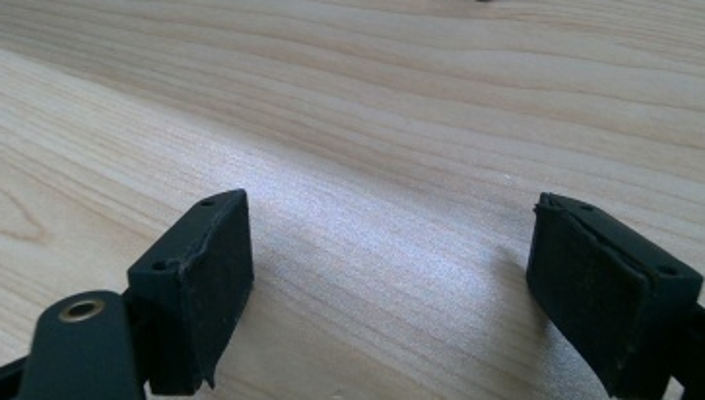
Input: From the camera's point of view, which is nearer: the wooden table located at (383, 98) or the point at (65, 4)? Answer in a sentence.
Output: Comparing the wooden table located at (383, 98) with the point at (65, 4), the nearer to the camera is the wooden table located at (383, 98).
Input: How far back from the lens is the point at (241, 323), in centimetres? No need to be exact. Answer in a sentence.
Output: The camera sees the point at (241, 323) at a depth of 10 cm.
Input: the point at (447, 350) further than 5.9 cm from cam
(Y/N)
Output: Y
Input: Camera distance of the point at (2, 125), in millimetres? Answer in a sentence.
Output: Along the camera's viewing axis, the point at (2, 125) is 129 mm out.
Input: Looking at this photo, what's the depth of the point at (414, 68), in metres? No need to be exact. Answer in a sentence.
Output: From where the picture was taken, the point at (414, 68) is about 0.14 m away.
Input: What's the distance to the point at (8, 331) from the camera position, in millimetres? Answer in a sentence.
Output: The distance between the lens and the point at (8, 331) is 100 mm.
